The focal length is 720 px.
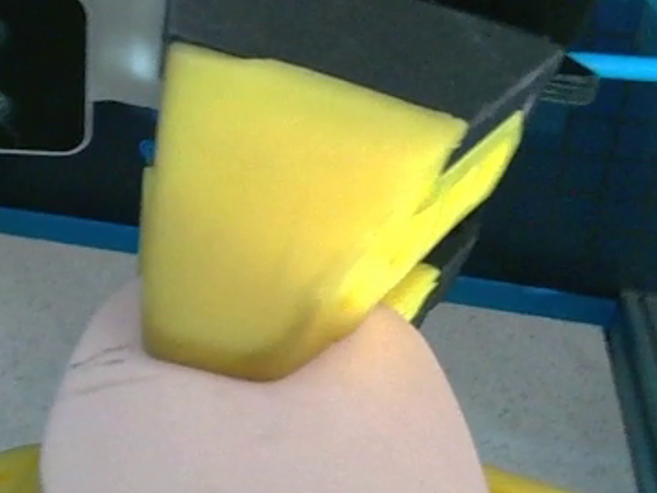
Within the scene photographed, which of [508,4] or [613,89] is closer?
[508,4]

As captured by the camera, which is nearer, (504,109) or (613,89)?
(504,109)

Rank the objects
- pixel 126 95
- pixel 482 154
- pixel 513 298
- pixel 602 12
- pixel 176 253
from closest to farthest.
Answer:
pixel 176 253
pixel 482 154
pixel 126 95
pixel 602 12
pixel 513 298

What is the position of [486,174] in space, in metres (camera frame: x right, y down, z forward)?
(0.023, -0.011, 0.109)

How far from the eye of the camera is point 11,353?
0.565 m

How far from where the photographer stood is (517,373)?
0.590m

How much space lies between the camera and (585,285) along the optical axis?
71.1 cm

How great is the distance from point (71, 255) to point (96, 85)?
23.34 inches

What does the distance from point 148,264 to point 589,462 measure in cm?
49.5

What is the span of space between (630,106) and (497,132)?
1.937 ft

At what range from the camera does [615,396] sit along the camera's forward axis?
0.573 m

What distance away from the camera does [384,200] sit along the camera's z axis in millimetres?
75

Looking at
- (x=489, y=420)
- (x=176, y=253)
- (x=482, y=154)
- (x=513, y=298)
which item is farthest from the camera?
(x=513, y=298)

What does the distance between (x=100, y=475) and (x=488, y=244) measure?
0.676 metres

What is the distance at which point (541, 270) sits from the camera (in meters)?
0.714

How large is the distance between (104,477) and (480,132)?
0.180 ft

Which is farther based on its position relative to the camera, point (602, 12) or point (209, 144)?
point (602, 12)

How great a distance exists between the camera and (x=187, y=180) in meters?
0.074

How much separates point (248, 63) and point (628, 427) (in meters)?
0.548

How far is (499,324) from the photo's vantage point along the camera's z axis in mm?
648

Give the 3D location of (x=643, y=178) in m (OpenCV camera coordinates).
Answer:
(0.266, -0.059, 0.655)

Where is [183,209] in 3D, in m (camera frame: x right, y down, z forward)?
(-0.015, -0.004, 0.073)

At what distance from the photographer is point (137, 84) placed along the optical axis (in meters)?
0.160
